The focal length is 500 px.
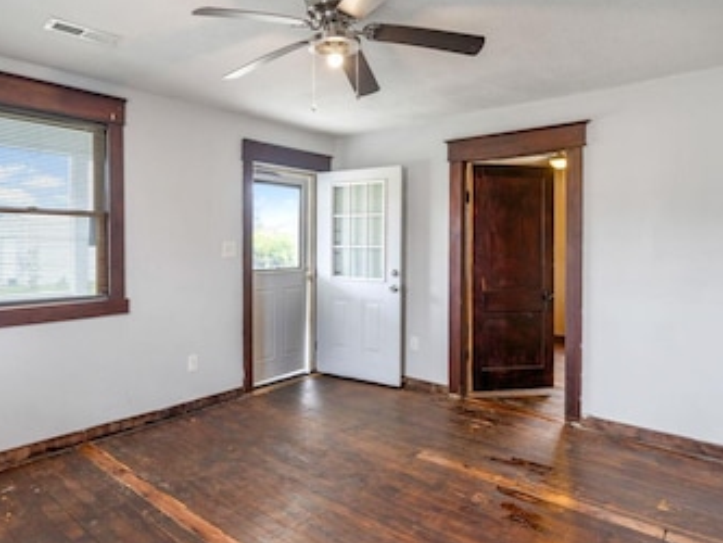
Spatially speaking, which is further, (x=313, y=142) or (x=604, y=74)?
(x=313, y=142)

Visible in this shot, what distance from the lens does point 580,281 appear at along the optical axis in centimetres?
396

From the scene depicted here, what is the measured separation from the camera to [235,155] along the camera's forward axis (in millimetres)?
4186

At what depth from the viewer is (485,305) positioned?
460cm

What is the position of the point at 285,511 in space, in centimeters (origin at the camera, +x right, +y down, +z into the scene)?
(-40, 120, 252)

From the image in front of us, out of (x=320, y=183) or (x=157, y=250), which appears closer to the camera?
(x=157, y=250)

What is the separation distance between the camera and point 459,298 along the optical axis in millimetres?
4517

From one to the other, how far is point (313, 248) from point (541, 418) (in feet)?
8.44

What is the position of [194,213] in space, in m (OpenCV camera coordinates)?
(-1.37, -0.47, 3.89)

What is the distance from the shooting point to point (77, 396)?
3181mm

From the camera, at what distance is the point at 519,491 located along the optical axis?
2.86 metres

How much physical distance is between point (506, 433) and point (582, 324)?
101cm

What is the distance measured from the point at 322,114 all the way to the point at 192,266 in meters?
1.69

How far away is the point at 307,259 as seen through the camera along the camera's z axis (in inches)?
204

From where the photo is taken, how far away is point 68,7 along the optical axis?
220 centimetres

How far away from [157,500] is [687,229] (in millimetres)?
3665

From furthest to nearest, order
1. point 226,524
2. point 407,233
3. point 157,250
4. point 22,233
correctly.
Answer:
1. point 407,233
2. point 157,250
3. point 22,233
4. point 226,524

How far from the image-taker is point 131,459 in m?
3.01

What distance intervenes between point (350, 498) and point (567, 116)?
10.3 feet

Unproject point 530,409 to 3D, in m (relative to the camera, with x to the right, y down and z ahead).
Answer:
(1.34, 1.12, 4.29)

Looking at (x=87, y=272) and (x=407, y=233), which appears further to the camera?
(x=407, y=233)

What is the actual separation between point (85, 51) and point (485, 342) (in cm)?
379

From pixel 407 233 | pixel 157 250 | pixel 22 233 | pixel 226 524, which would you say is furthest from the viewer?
pixel 407 233
